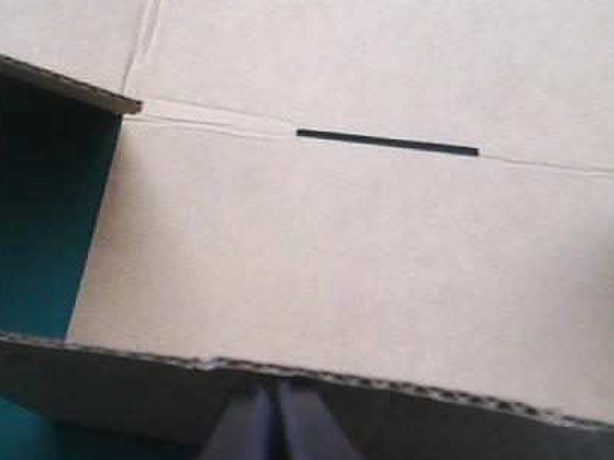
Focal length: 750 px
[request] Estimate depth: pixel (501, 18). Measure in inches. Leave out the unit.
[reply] 10.2
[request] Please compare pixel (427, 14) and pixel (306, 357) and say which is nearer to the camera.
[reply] pixel (306, 357)
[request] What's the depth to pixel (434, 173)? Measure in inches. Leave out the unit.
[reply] 9.5
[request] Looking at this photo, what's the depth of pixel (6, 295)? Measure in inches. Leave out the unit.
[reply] 9.0
